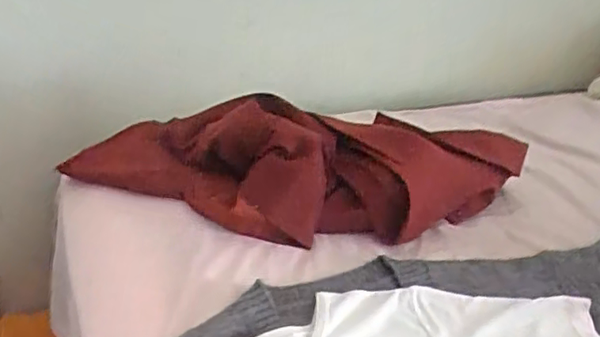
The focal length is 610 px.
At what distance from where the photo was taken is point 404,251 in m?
0.712

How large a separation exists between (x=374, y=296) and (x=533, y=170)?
37.1 cm

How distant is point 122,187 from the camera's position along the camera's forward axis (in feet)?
2.607

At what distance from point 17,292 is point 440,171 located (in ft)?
2.835

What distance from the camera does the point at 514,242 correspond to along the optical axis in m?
0.755

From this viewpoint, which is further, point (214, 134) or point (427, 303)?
point (214, 134)

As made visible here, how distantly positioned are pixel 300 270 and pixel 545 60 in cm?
81.6

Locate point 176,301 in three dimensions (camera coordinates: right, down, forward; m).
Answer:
(-0.129, 0.139, 0.635)

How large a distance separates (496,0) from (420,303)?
567 mm

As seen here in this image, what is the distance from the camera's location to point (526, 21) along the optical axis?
1.081 meters

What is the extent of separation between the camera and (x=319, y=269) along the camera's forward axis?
67.9cm

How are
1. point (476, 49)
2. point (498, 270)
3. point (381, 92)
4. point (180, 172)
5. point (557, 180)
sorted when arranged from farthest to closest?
point (381, 92)
point (476, 49)
point (557, 180)
point (180, 172)
point (498, 270)

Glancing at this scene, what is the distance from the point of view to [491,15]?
3.321 feet

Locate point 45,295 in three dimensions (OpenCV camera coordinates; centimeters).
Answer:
(-48.6, 24.2, 115.9)

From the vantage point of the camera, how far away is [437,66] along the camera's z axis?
1123 millimetres

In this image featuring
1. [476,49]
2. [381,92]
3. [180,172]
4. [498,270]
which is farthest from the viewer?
[381,92]

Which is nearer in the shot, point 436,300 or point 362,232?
point 436,300

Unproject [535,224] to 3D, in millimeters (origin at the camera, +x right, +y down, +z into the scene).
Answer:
(299, 71, 772)

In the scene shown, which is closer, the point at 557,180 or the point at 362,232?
the point at 362,232

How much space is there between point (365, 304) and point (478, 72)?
712 mm

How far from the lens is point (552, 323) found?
62.7cm

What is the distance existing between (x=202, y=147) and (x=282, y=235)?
0.551 ft

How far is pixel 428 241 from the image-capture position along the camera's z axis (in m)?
0.725
